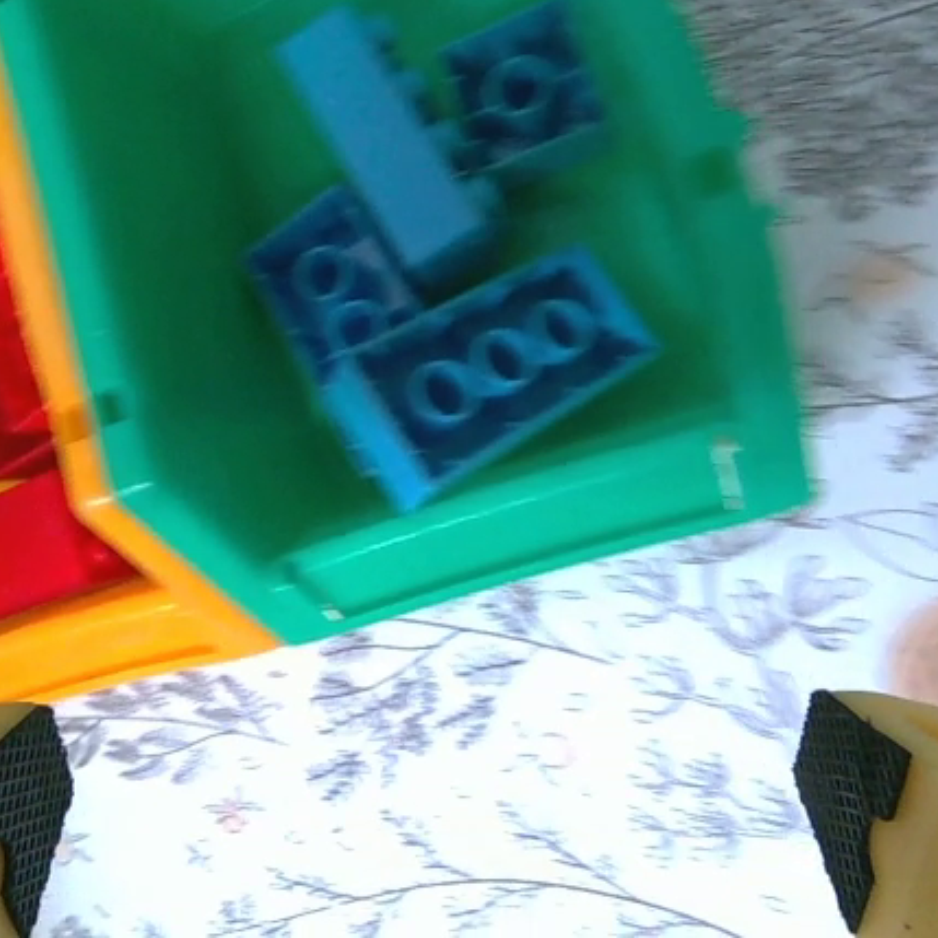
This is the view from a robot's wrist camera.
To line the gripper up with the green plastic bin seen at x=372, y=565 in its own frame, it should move 1.1cm to the left and 3.4cm down.
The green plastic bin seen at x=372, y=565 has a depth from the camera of 18.1cm.
